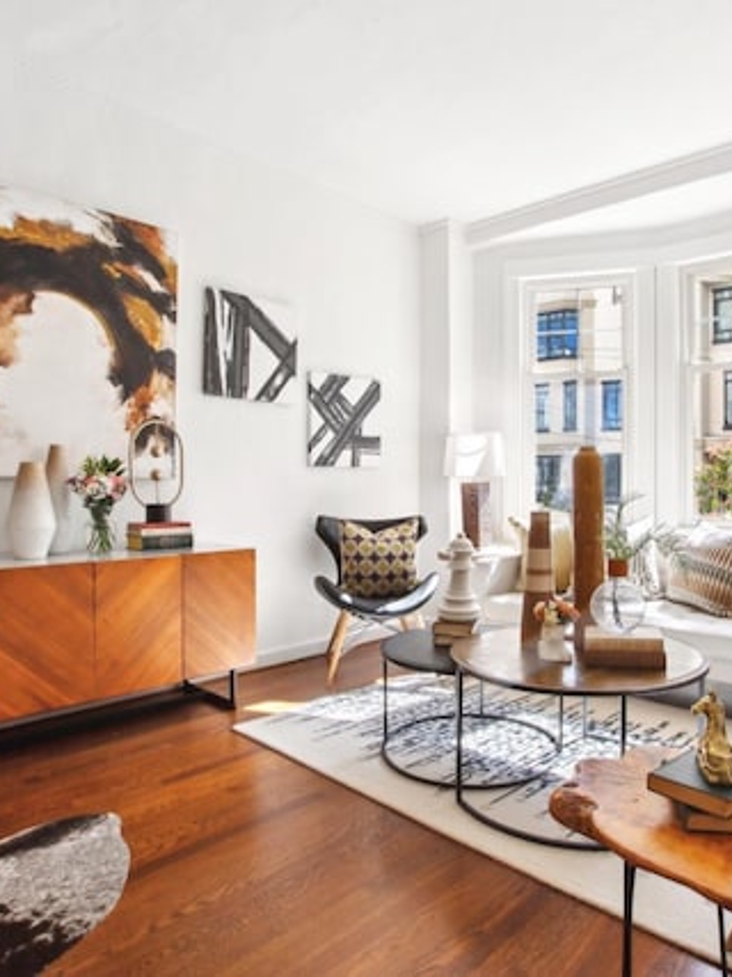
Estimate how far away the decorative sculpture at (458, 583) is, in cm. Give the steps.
Opposite edges: (462, 533), (457, 622)
Actual size ≈ 35.8 cm
Size in pixels = sqrt((462 - 457)^2 + (622 - 533)^2) = 89 px
Focal length ≈ 720 px
Distance = focal length * actual size / size in pixels = 720 * 35.8 / 89 = 289.6 cm
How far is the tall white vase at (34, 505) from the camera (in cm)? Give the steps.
Opposite edges: (31, 460), (31, 562)
Actual size ≈ 41.1 cm
Size in pixels = 562 - 460 = 102 px
Distance = focal length * actual size / size in pixels = 720 * 41.1 / 102 = 290.1 cm
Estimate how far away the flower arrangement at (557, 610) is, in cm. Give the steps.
Opposite edges: (534, 610), (580, 612)
Actual size ≈ 15.1 cm
Size in pixels = sqrt((580 - 534)^2 + (612 - 610)^2) = 46 px
Distance = focal length * actual size / size in pixels = 720 * 15.1 / 46 = 236.3 cm
